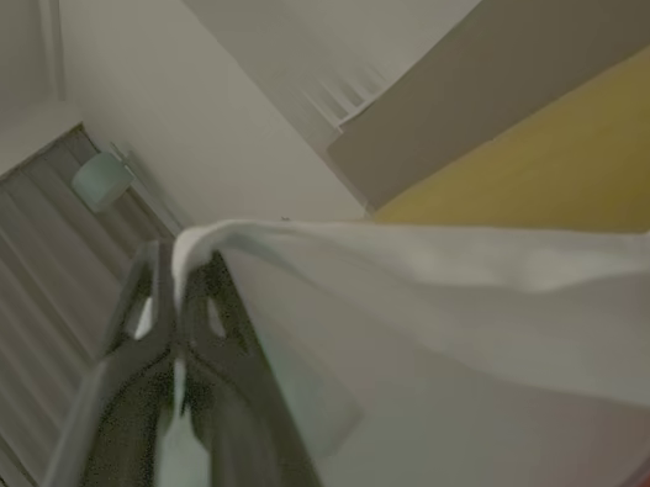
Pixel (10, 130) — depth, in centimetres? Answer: 318.0 centimetres
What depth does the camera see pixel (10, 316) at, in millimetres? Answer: 3012 millimetres
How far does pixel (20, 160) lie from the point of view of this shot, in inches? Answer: 124.8 inches
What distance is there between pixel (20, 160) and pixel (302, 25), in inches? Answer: 83.8 inches
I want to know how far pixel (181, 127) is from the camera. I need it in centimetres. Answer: 236.8 centimetres
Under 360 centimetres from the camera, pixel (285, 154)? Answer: yes
